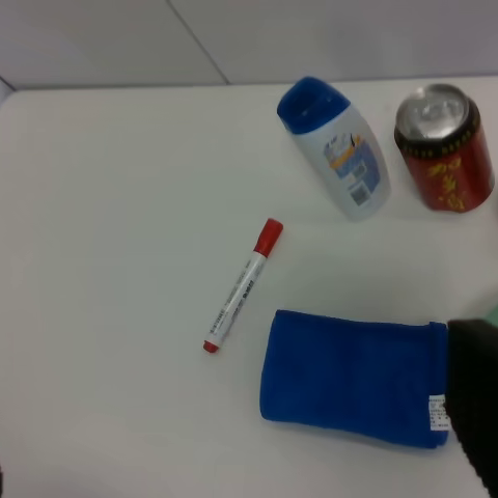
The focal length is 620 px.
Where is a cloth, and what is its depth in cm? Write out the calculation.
Position in the image: (359, 378)
Edges: (352, 432), (361, 322)
Apparent size = √((361 - 352)² + (432 - 322)²) = 110 px
Real size ≈ 10.0 cm
Depth = focal length · real size / apparent size = 620 · 10.0 / 110 = 56.4 cm
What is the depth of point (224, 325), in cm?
66.4
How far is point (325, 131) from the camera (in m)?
0.551
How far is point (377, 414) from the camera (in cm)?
51.8
